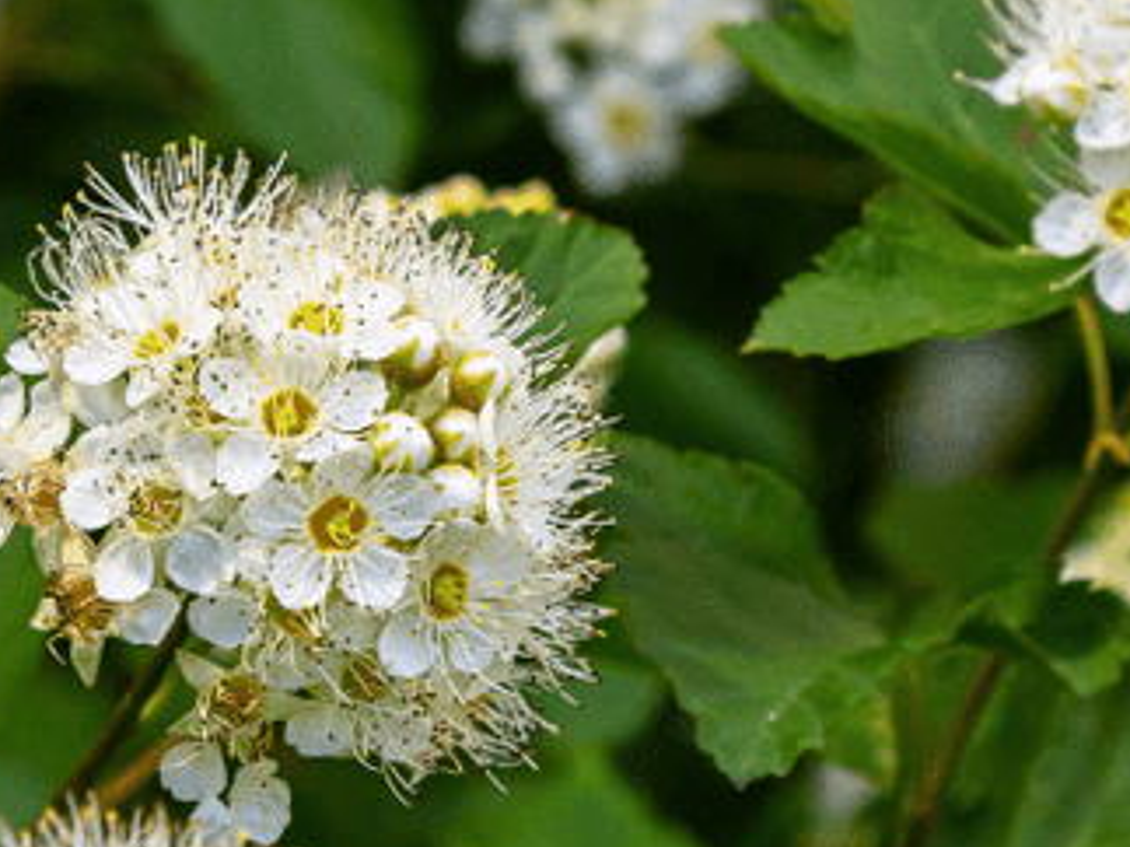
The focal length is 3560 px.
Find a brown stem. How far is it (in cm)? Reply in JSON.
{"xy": [120, 719], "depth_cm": 23.3}
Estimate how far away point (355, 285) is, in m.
0.228
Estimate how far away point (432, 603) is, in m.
0.230
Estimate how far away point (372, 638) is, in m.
0.229
